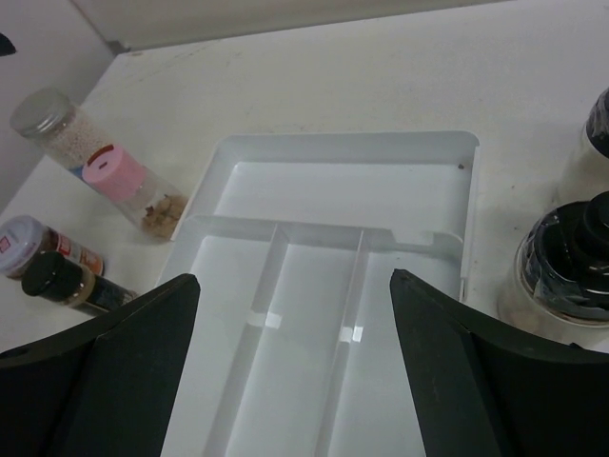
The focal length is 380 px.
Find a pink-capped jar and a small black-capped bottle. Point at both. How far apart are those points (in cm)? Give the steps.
Pink-capped jar: at (145, 197), depth ~ 37.4 cm
Small black-capped bottle: at (67, 283), depth ~ 31.3 cm
Offset in the image plane ~ 8.8 cm
Depth offset = 37.4 - 31.3 = 6.1 cm
Straight-line distance = sqrt(offset in the image plane**2 + depth offset**2) = sqrt(8.8**2 + 6.1**2) = 10.7 cm
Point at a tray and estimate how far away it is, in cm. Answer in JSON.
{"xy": [299, 226], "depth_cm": 33.4}
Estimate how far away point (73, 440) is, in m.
0.071
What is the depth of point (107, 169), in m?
0.346
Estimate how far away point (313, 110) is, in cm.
45.3
